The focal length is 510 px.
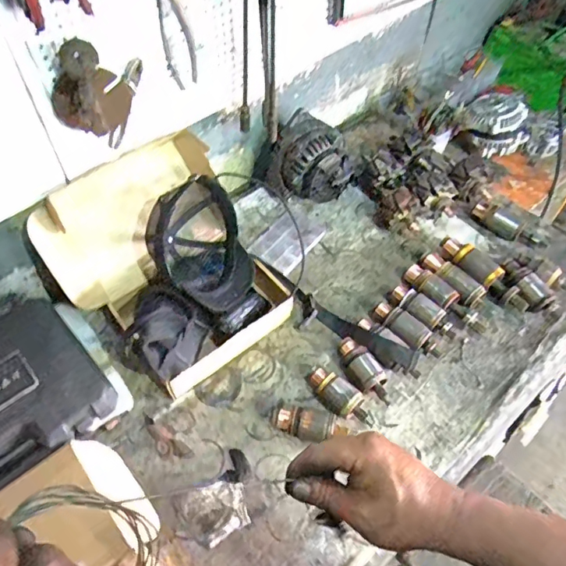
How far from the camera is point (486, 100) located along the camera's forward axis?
4.318 ft

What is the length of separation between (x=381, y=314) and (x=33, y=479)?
2.074ft

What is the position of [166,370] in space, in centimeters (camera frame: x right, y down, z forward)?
(-18.3, 13.7, 80.1)

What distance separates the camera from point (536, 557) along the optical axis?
37.9 cm

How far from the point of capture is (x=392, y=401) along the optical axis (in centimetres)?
89.0

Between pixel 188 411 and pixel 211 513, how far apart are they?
0.590ft

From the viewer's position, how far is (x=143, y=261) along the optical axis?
0.944 m

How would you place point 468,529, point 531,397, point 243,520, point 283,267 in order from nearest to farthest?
point 468,529 < point 243,520 < point 531,397 < point 283,267

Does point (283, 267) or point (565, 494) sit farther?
point (565, 494)

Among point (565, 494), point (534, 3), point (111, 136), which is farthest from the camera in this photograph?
point (534, 3)

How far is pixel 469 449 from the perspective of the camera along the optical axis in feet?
2.797

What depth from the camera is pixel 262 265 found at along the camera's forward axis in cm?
96.5

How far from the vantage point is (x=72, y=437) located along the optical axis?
780 mm

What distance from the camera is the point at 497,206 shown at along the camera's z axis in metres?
1.143

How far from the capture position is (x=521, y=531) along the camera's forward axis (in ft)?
1.254

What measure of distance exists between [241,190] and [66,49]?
0.523 m

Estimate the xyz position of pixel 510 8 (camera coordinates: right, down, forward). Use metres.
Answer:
(0.675, -0.813, 1.517)

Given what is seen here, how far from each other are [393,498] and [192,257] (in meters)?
0.665

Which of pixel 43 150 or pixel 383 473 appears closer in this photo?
pixel 383 473

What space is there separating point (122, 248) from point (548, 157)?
1.114 metres

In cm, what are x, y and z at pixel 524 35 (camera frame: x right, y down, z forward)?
(71.8, -73.7, 152.2)

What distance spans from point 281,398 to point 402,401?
212mm

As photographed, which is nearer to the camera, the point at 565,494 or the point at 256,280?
the point at 256,280
